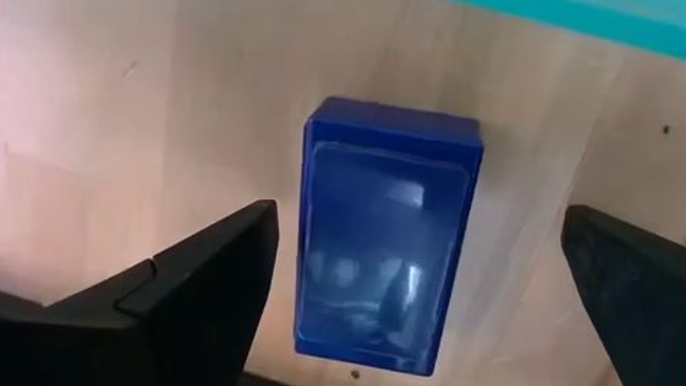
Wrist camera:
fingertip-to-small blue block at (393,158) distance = 23 millimetres
